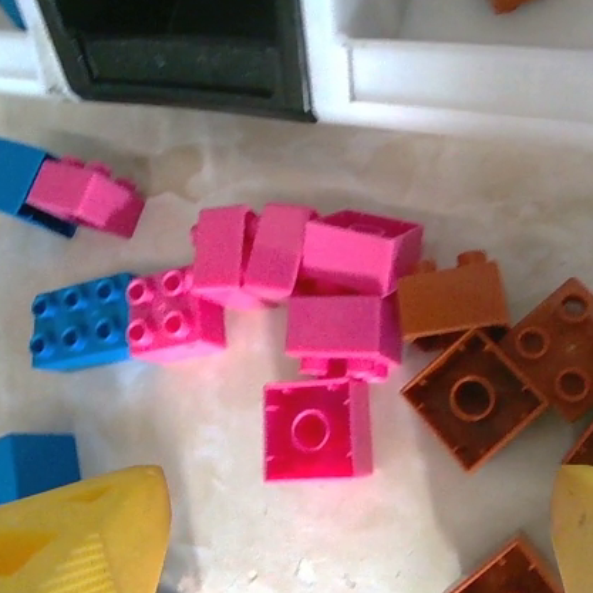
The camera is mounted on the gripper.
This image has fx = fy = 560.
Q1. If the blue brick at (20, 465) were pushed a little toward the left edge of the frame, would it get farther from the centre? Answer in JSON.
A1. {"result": "yes"}

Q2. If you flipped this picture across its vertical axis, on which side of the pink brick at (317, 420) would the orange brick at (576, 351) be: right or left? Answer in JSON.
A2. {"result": "left"}

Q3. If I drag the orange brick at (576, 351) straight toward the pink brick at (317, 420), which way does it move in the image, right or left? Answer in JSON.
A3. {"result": "left"}

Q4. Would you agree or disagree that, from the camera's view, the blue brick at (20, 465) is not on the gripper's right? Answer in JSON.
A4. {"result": "agree"}

